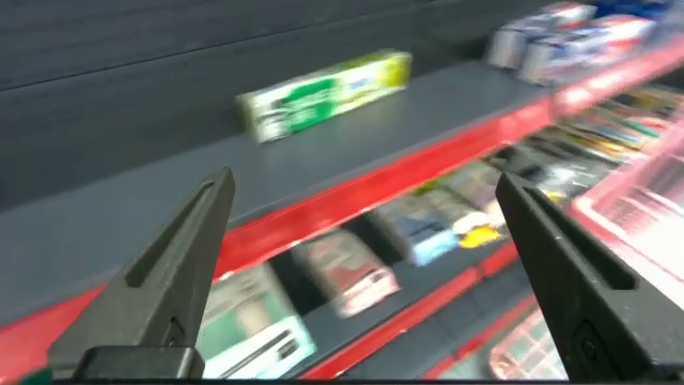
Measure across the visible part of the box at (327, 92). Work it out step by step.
Physical size ≈ 5.6 cm
Edge pixels: (321, 71), (335, 115)
Apparent size = √((335 − 321)² + (115 − 71)²) = 46 px
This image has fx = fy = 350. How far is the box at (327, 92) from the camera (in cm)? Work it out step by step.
Distance from the camera = focal length × physical size / apparent size = 350 × 5.6 / 46 = 42.6 cm
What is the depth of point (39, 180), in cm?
38.6
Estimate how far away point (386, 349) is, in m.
1.041
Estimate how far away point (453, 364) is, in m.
1.073
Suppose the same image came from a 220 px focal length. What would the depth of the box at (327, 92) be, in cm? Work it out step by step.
Distance from the camera = focal length × physical size / apparent size = 220 × 5.6 / 46 = 26.8 cm
